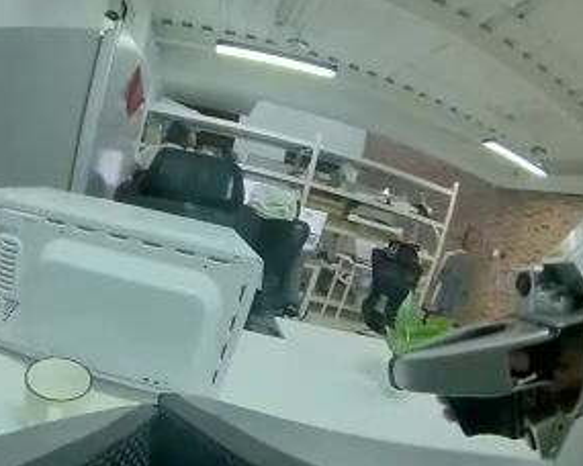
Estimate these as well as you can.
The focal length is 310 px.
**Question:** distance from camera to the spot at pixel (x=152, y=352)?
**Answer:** 36.0 cm

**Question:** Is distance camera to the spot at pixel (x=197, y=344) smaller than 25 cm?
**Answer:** No

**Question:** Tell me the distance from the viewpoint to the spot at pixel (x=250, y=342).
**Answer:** 72.9 cm

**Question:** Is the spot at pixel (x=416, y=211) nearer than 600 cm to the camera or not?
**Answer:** Yes

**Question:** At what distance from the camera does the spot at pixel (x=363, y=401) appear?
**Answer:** 66.1 cm

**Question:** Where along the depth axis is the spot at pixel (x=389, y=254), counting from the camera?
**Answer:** 275.6 cm

